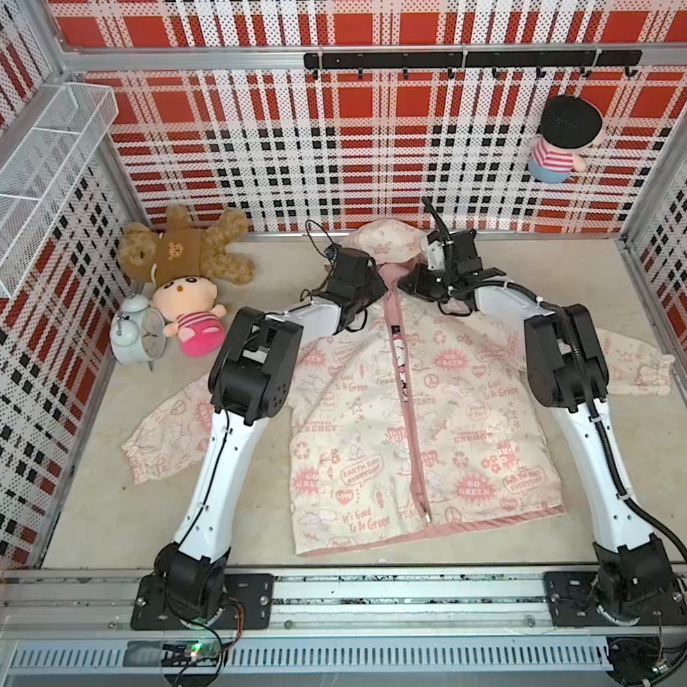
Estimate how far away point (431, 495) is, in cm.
84.6
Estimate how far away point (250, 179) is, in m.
1.16
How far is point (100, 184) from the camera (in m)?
1.08
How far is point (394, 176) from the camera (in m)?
1.17
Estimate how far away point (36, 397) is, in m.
0.86
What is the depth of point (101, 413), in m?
0.96
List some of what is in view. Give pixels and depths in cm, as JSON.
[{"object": "blue striped hanging doll", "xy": [570, 123], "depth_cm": 94.0}, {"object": "pale blue alarm clock", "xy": [137, 332], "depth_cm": 93.2}, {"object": "pink plush doll", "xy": [191, 309], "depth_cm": 101.1}, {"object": "aluminium base rail", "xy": [94, 610], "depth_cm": 77.1}, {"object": "black hook rail", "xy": [629, 60], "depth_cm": 90.7}, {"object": "brown teddy bear", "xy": [146, 254], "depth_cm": 107.5}]
